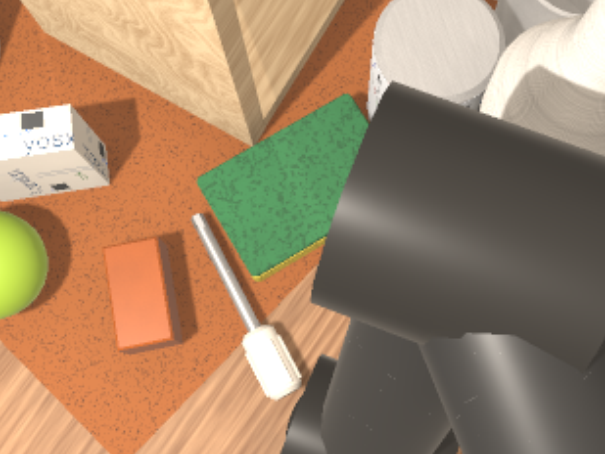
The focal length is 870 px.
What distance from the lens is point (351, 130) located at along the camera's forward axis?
0.556 m

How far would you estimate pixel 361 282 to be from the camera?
230mm

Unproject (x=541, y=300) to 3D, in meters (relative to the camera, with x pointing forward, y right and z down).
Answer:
(0.218, 0.060, 0.019)

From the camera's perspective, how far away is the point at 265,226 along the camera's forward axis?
1.787 feet

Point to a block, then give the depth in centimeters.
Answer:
(141, 296), 53.0 centimeters

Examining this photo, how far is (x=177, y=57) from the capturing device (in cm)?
48.7

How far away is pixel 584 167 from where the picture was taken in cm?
22.7

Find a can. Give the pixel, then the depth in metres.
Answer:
(437, 44), 0.478 metres

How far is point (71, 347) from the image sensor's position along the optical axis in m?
0.560

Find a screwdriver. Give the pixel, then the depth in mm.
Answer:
[257, 339], 534 mm

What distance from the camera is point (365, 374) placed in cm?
30.2

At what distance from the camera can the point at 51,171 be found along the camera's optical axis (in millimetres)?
537
